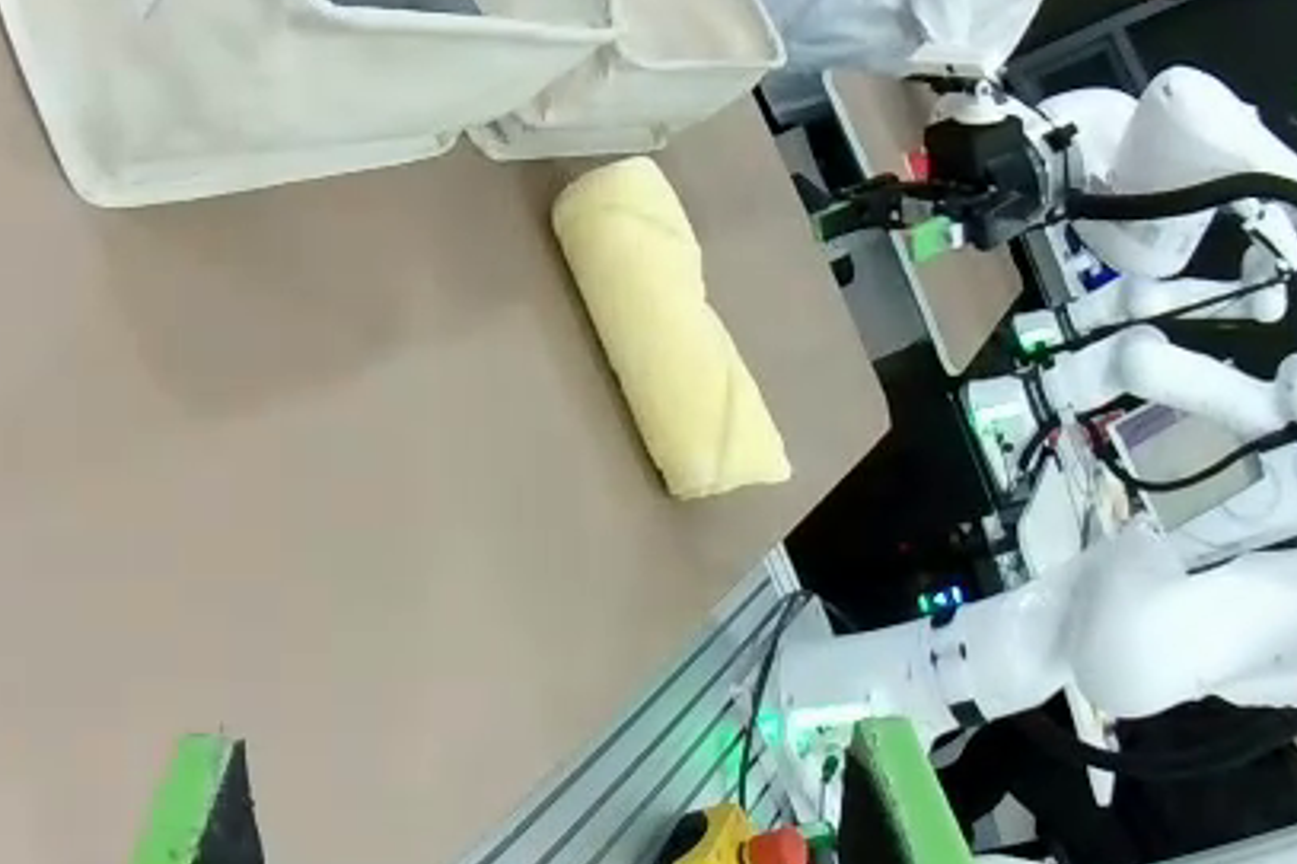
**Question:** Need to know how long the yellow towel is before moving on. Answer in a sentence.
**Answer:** In the real world, the longest dimension of the yellow towel is about 21.2 centimeters.

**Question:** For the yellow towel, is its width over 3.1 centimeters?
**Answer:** yes

